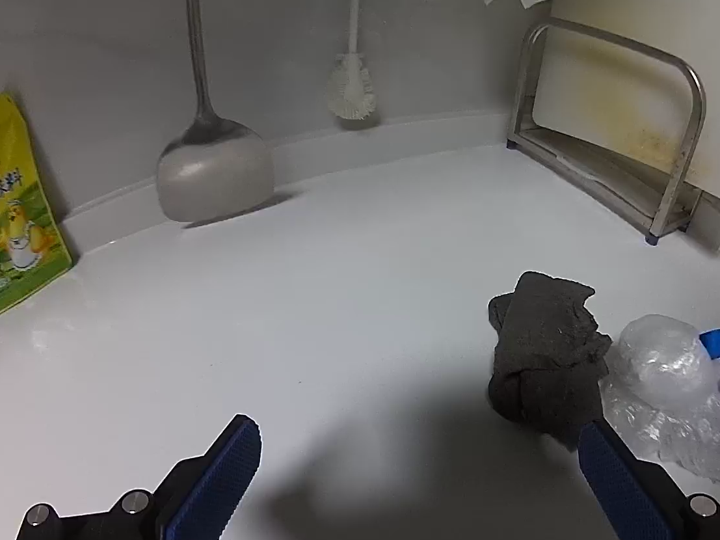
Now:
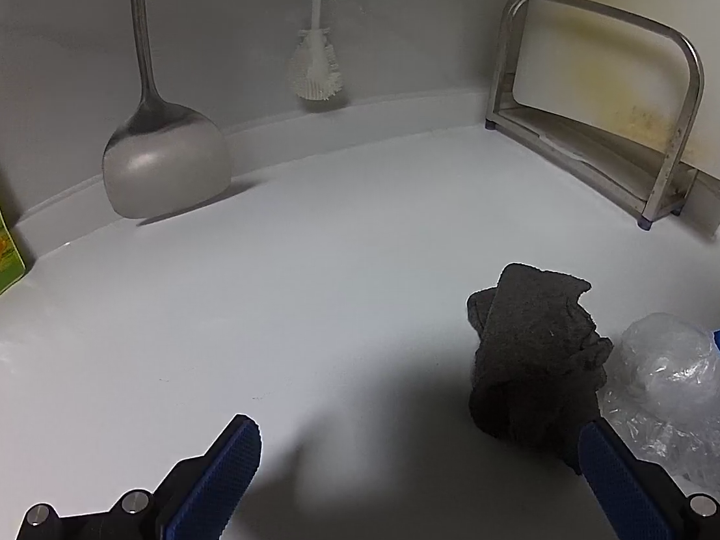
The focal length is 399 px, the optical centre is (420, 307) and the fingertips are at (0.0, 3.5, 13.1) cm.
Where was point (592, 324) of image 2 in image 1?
[595, 324]
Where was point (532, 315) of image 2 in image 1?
[543, 314]
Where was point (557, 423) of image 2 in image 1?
[563, 408]
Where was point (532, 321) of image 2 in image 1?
[543, 319]
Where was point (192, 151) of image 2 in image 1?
[239, 162]
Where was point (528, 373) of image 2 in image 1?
[540, 363]
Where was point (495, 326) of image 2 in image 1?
[512, 323]
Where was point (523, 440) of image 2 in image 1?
[534, 421]
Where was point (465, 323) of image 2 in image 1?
[485, 326]
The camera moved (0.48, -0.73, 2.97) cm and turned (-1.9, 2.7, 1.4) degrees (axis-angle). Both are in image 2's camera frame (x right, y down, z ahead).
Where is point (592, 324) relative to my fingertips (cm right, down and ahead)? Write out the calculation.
Match in image 1: (595, 324)
Lens distortion: too large to triangulate
Depth ≈ 15.6 cm
Right of the camera ≈ 7.2 cm
Down from the camera ≈ 0.7 cm
From the fingertips = (right, down, depth) - fingertips = (7.2, 0.7, 15.6) - (0.0, 3.5, 13.1) = (7.2, -2.8, 2.5) cm
Would closing now pinch that exact spot? no
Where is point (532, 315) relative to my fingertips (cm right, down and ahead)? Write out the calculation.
Match in image 1: (543, 314)
Lens distortion: small
With the camera's turn undone = (543, 314) rotated by (1.9, -2.7, -1.4) degrees = (523, 298)
Parallax in y = 298 - 315 = -17 px
Pixels from centre = 298 - 307 = -9 px
Depth = (focal length × move down - pixels from centre × move ahead) / parallax = (399 × (-0.73) - (-9) × 2.97) / (-17) = (-291.27 - (-26.73)) / (-17) = -264.54 / (-17) = 15.6 cm
Right of the camera ≈ 4.5 cm
Down from the camera ≈ 0.3 cm
From the fingertips = (right, down, depth) - fingertips = (4.5, 0.3, 15.6) - (0.0, 3.5, 13.1) = (4.5, -3.2, 2.5) cm
Would closing now pinch that exact spot? no
